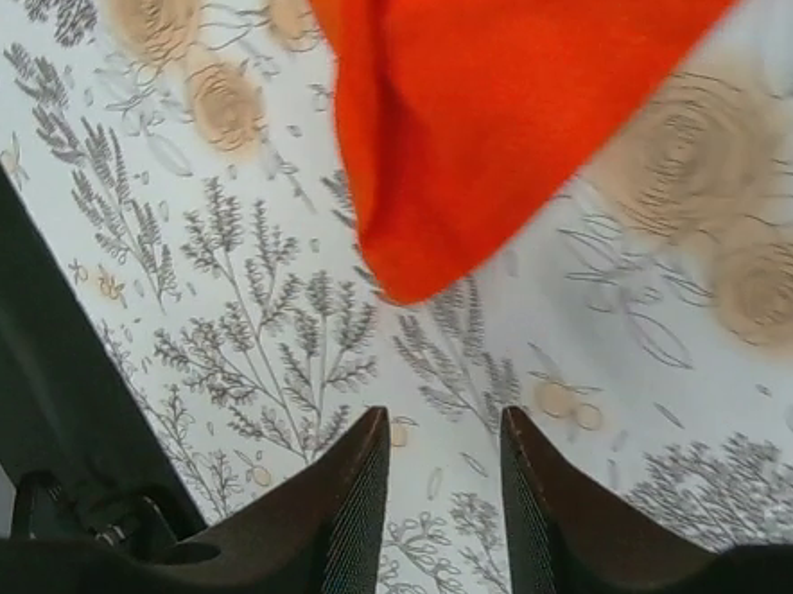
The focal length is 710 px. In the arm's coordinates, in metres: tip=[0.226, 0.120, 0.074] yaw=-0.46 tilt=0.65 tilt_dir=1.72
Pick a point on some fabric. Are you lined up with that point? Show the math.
Fabric: pixel (497, 26)
Going straight down, the gripper lands at: (534, 327)
Offset right in the picture ≈ -0.010 m
Offset up in the picture ≈ 0.080 m
Picture right, in the arm's axes = (cos(yaw), sin(yaw)) = (cos(-0.46), sin(-0.46)) = (0.896, -0.444)
Picture up, in the arm's axes = (-sin(yaw), cos(yaw)) = (0.444, 0.896)
Move = offset right × picture right + offset up × picture up = -0.010 × (0.896, -0.444) + 0.080 × (0.444, 0.896) = (0.027, 0.076) m
New position = tip + move = (0.226, 0.120) + (0.027, 0.076) = (0.253, 0.196) m
Length of the move = √(0.027² + 0.076²) = 0.081 m
Lined up (within 0.02 m)? 0.081 ≥ 0.02, so no
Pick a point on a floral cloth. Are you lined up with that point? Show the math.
Floral cloth: pixel (758, 314)
Going straight down, the gripper lands at: (534, 327)
Offset right in the picture ≈ 0.059 m
Offset up in the picture ≈ 0.012 m
Picture right, in the arm's axes = (cos(yaw), sin(yaw)) = (cos(-0.46), sin(-0.46)) = (0.896, -0.444)
Picture up, in the arm's axes = (-sin(yaw), cos(yaw)) = (0.444, 0.896)
Move = offset right × picture right + offset up × picture up = 0.059 × (0.896, -0.444) + 0.012 × (0.444, 0.896) = (0.058, -0.015) m
New position = tip + move = (0.226, 0.120) + (0.058, -0.015) = (0.284, 0.105) m
Length of the move = √(0.058² + (-0.015)²) = 0.060 m
Lined up (within 0.02 m)? 0.060 ≥ 0.02, so no
